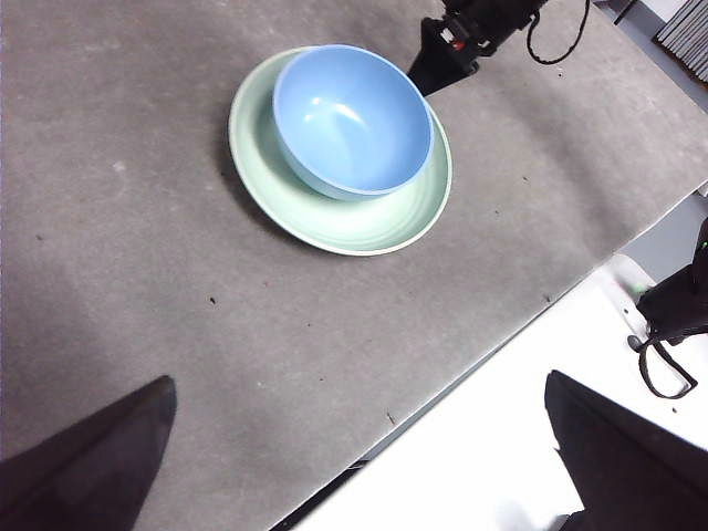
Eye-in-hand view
shallower of pixel (593, 514) and pixel (342, 176)	pixel (593, 514)
depth excess of pixel (660, 117) over pixel (662, 435) (cm)	70
pixel (99, 291) distance to camera (cm)	35
pixel (402, 334) depth value (cm)	42
distance camera to pixel (363, 282) (cm)	43
